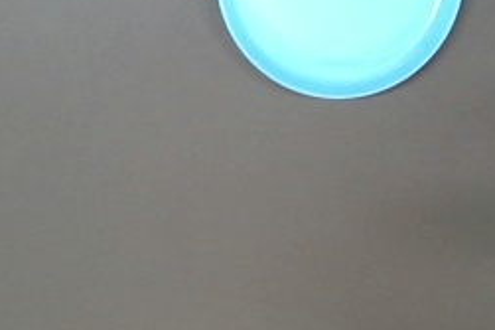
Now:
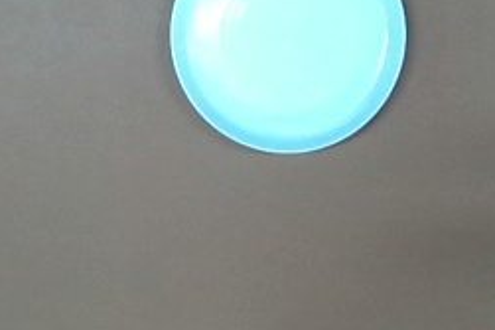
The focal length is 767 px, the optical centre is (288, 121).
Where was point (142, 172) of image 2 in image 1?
[177, 105]
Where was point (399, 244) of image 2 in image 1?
[434, 200]
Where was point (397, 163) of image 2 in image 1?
[440, 117]
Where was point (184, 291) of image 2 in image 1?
[211, 228]
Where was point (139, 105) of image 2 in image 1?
[178, 36]
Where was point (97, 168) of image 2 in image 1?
[132, 97]
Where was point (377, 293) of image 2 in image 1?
[407, 248]
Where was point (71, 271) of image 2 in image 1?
[99, 199]
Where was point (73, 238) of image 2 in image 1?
[103, 165]
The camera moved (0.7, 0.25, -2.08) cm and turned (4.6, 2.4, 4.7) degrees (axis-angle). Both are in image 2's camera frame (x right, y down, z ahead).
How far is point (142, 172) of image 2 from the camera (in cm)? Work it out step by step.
Same point in image 1: (177, 105)
Lens distortion: small
Corrected for the turn = (177, 105) rotated by (-4.6, -2.4, -4.7) degrees = (145, 177)
Parallax in y = 177 − 172 = 5 px, too small to triangulate
Depth by eye ≈ 63.5 cm
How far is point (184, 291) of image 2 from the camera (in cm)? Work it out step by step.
Same point in image 1: (211, 228)
Lens distortion: small
Corrected for the turn = (211, 228) rotated by (-4.6, -2.4, -4.7) degrees = (189, 300)
Parallax in y = 300 − 291 = 9 px, too small to triangulate
Depth by eye ≈ 64.2 cm
